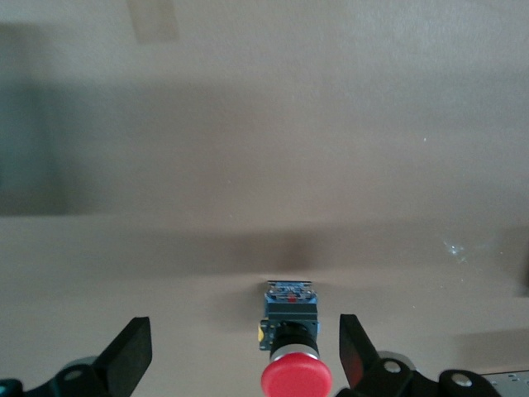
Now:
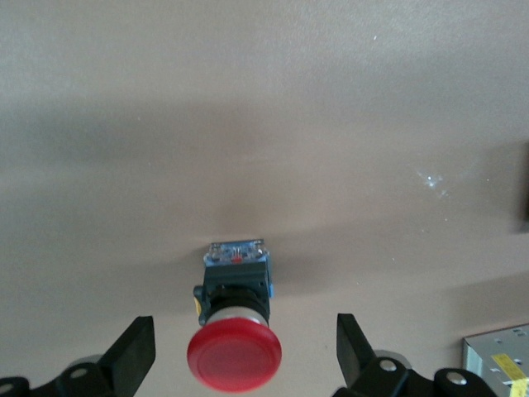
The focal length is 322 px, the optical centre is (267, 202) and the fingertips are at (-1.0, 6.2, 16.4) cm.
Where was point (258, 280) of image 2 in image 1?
[311, 320]
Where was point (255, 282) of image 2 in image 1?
[309, 322]
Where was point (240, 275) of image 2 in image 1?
[297, 314]
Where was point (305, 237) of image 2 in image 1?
[345, 283]
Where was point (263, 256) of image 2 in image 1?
[313, 298]
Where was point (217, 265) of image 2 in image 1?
[277, 302]
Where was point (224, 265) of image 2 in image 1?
[282, 303]
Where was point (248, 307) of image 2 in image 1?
[306, 345]
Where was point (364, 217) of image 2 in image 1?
[395, 272]
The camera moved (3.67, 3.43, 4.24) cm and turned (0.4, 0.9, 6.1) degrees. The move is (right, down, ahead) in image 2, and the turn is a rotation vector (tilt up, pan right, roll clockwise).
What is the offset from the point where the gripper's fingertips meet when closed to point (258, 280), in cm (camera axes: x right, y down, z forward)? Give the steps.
Same point in image 1: (311, 320)
Lens distortion: small
With the camera's turn undone = (311, 320) rotated by (-0.4, -0.9, -6.1) degrees = (318, 317)
Parallax in x = 318 - 258 = 60 px
Pixels from centre = 318 - 267 = 51 px
Depth = (focal length · move right - pixels from centre · move ahead) / parallax = (322 · 3.67 - 51 · 4.24) / 60 = (1181.74 - 216.24) / 60 = 965.5 / 60 = 16.1 cm
Right of the camera = (x - centre x) · depth / focal length = (258 - 267) · 16.1 / 322 = -0.5 cm
Down from the camera = (y - centre y) · depth / focal length = (280 - 202) · 16.1 / 322 = 3.9 cm
Offset = (right, down, depth) - fingertips = (-0.5, 3.9, 16.1) - (-1.0, 6.2, 16.4) = (0.5, -2.3, -0.3) cm
Between the fingers? no
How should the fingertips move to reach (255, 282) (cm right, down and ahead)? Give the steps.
Same point in image 1: (309, 322)
Lens distortion: small
With the camera's turn undone = (309, 322) rotated by (-0.4, -0.9, -6.1) degrees = (317, 319)
Parallax in x = 317 - 255 = 62 px
Pixels from centre = 317 - 267 = 50 px
Depth = (focal length · move right - pixels from centre · move ahead) / parallax = (322 · 3.67 - 50 · 4.24) / 62 = (1181.74 - 212) / 62 = 969.74 / 62 = 15.6 cm
Right of the camera = (x - centre x) · depth / focal length = (255 - 267) · 15.6 / 322 = -0.6 cm
Down from the camera = (y - centre y) · depth / focal length = (282 - 202) · 15.6 / 322 = 3.9 cm
Offset = (right, down, depth) - fingertips = (-0.6, 3.9, 15.6) - (-1.0, 6.2, 16.4) = (0.4, -2.3, -0.8) cm
Between the fingers? no
